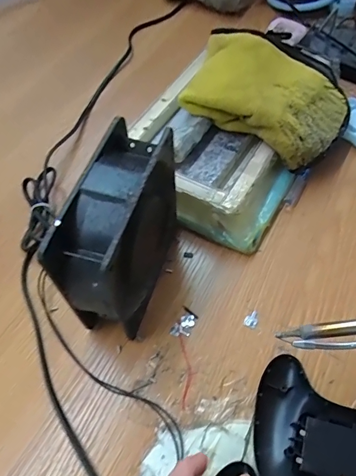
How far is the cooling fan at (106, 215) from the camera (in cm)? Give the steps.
Edges: (168, 129), (89, 329)
Actual size ≈ 15.6 cm
Apparent size = √((168 − 89)² + (329 − 129)²) = 215 px
Focal length ≈ 370 px
Depth = focal length × actual size ÷ apparent size = 370 × 15.6 ÷ 215 = 26.8 cm
